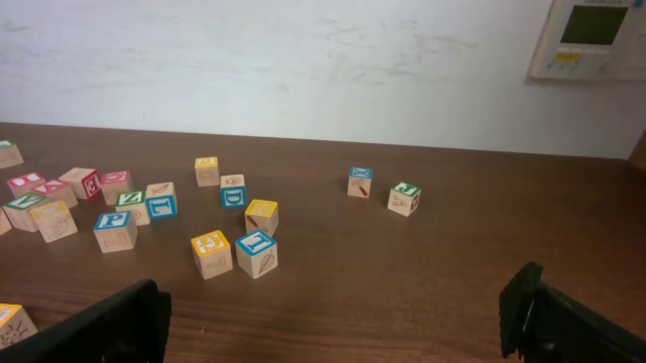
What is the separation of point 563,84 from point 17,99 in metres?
1.003

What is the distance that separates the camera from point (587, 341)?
0.213 feet

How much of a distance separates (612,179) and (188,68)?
75.4 cm

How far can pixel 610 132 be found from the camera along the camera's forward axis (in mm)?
601

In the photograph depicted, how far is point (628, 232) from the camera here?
16.54 inches

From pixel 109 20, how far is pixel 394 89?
19.61 inches

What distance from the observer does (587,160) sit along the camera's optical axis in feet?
1.997

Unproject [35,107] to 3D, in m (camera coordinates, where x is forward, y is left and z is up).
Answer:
(0.627, 0.550, 0.141)

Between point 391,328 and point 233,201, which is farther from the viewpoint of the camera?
point 233,201

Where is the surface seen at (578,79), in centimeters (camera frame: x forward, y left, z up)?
(54.3, -43.3, 17.0)

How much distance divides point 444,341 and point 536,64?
492 mm

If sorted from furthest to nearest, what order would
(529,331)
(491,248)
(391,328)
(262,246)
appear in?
1. (491,248)
2. (262,246)
3. (391,328)
4. (529,331)

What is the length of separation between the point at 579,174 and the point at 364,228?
42.6 cm

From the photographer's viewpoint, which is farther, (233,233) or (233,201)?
(233,201)

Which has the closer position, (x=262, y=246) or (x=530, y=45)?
(x=262, y=246)

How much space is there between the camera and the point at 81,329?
62 mm

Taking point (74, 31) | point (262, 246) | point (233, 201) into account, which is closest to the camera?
point (262, 246)

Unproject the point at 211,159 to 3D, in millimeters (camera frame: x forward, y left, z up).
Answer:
(475, 158, 30)

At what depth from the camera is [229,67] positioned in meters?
0.574

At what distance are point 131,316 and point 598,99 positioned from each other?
0.751m

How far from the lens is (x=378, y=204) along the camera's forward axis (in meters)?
0.450

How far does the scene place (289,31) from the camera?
54.2 cm

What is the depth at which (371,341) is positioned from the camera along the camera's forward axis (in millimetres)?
271
